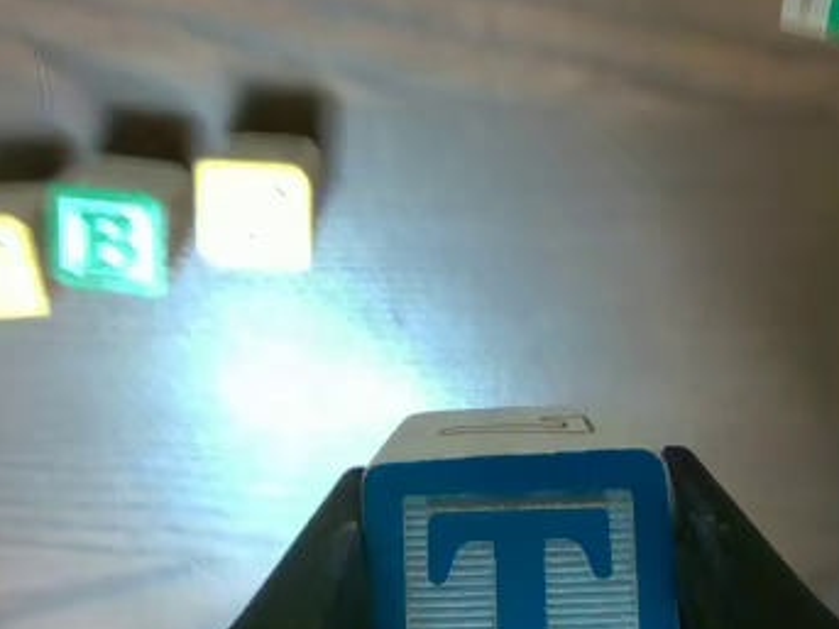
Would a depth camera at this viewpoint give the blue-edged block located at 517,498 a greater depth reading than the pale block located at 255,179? no
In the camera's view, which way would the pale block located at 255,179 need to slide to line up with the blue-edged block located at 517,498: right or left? right
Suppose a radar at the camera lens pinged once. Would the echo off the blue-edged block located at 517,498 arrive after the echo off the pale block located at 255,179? no
